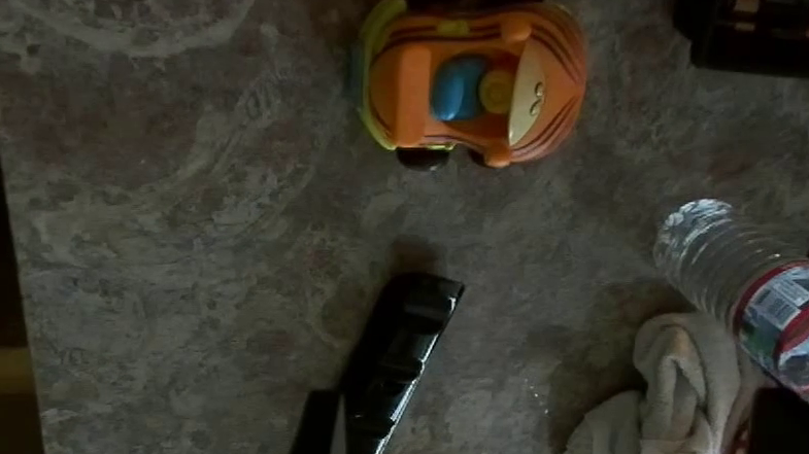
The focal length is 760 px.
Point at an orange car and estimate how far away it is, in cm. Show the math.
Location: (466, 75)
Edges: (350, 71), (585, 71)
Span in the image = 585 - 350 = 235 px
Physical span: about 11.7 cm
Depth = focal length * physical span / span in the image = 760 * 11.7 / 235 = 37.8 cm
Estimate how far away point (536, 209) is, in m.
0.474
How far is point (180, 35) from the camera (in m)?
0.366
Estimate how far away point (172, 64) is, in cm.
37.2
